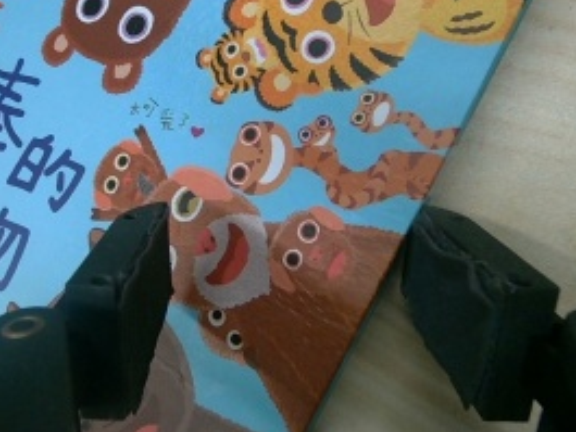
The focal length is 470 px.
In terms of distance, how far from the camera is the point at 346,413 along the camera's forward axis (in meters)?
0.11

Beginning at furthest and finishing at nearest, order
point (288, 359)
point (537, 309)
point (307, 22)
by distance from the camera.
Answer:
1. point (307, 22)
2. point (288, 359)
3. point (537, 309)

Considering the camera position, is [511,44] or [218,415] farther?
[511,44]

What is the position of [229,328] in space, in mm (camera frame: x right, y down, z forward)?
(-11, 21, 88)

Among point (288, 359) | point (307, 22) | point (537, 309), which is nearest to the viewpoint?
point (537, 309)

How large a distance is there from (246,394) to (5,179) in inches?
3.56

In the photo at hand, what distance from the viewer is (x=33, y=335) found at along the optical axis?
0.06 meters

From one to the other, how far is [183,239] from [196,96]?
38 millimetres

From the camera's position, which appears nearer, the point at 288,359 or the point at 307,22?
the point at 288,359

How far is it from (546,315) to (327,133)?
55mm

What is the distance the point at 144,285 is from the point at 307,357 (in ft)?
0.10

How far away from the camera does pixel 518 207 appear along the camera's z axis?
0.359ft

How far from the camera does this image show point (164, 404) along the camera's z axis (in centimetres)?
8.9

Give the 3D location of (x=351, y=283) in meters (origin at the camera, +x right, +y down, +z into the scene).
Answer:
(0.011, 0.012, 0.084)

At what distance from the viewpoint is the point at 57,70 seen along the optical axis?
125 millimetres

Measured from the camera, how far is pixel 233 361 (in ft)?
0.28

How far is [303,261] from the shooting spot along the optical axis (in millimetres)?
87

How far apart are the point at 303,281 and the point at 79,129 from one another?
0.07 m

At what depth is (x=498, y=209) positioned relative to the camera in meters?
0.11

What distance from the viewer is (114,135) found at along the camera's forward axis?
0.12m

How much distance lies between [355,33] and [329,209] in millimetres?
44

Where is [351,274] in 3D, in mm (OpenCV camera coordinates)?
(11, 10, 84)

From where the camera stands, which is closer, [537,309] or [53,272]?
[537,309]
